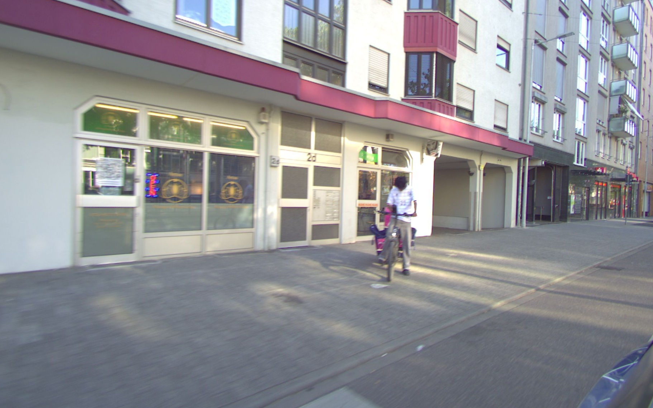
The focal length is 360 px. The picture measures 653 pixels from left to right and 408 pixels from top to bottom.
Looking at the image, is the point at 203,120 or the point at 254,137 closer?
the point at 203,120

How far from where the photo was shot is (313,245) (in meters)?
9.10

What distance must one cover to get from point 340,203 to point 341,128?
2.08m

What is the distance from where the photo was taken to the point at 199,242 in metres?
7.59

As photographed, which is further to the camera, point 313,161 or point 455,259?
point 313,161

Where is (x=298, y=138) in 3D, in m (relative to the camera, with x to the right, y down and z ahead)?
(-0.73, -1.61, 9.08)

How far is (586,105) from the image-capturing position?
80.4 ft

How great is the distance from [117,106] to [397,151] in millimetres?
9858

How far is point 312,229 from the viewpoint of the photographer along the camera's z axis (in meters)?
9.47

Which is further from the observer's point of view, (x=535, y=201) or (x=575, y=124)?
(x=575, y=124)

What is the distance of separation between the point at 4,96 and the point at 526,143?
1705cm

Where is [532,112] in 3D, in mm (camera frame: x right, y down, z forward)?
(10559, -4542, 18163)

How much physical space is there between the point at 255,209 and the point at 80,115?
3752 mm

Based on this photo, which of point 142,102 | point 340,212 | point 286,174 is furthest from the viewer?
point 340,212

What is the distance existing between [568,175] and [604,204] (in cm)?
866

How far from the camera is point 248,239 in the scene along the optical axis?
8.31m

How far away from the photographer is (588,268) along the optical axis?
7.85 m

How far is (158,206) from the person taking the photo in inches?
278

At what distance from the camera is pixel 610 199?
29.0 metres

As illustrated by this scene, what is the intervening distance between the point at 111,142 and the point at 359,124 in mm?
6362

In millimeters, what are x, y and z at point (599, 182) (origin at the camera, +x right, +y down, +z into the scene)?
(21050, -1605, 27357)

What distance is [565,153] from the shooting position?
2179cm

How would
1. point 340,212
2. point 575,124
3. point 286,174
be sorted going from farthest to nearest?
point 575,124, point 340,212, point 286,174
